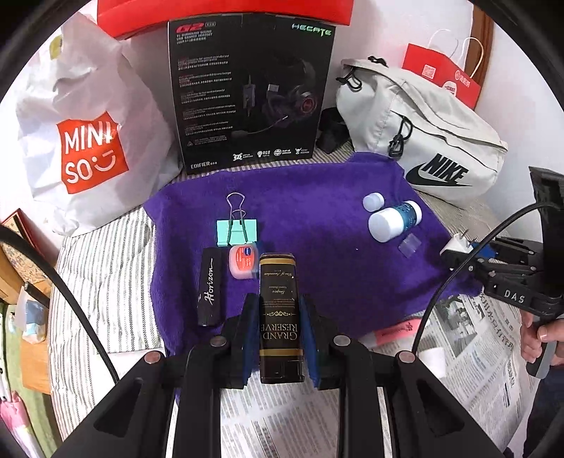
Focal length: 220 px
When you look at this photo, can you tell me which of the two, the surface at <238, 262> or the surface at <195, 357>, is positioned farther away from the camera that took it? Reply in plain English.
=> Of the two, the surface at <238, 262> and the surface at <195, 357>, the farther is the surface at <238, 262>.
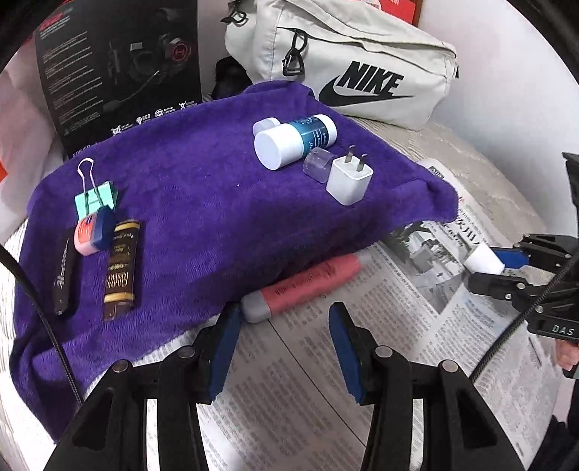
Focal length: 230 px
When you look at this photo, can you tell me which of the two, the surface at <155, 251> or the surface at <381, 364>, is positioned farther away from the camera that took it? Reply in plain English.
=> Of the two, the surface at <155, 251> and the surface at <381, 364>, the farther is the surface at <155, 251>.
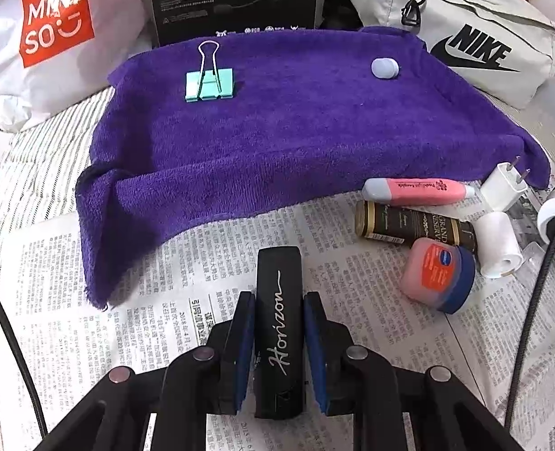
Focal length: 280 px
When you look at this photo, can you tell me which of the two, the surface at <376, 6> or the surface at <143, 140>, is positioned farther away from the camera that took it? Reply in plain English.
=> Of the two, the surface at <376, 6> and the surface at <143, 140>, the farther is the surface at <376, 6>.
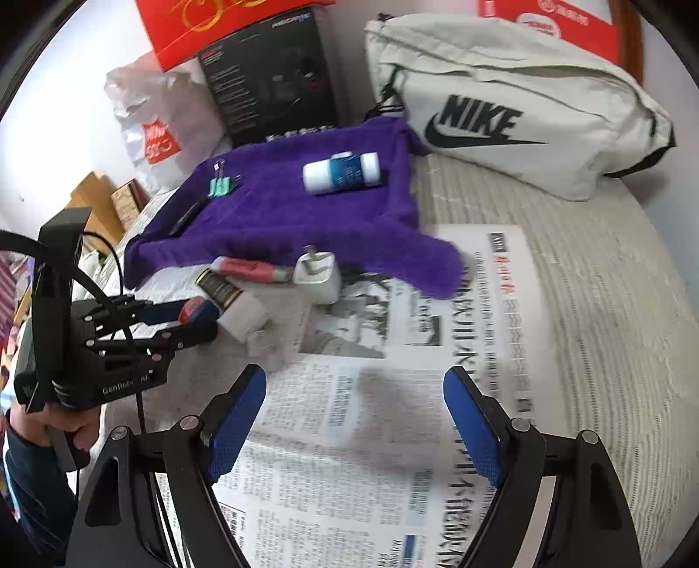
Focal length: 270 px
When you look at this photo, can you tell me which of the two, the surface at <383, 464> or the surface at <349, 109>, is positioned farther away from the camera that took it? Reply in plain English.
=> Of the two, the surface at <383, 464> and the surface at <349, 109>, the farther is the surface at <349, 109>.
